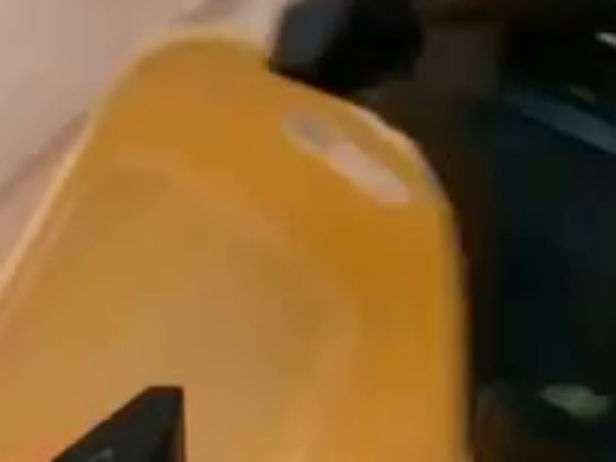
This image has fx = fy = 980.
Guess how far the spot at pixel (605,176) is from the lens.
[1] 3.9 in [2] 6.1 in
2
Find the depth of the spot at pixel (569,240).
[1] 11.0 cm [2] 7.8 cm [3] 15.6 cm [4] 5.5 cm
3
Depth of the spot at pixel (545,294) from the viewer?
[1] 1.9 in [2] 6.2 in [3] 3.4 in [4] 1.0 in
2
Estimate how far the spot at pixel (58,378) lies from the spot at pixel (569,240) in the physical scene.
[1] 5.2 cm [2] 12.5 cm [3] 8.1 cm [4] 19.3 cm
4
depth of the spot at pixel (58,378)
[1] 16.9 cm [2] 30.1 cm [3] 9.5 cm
2
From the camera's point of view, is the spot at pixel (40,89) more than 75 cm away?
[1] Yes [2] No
2
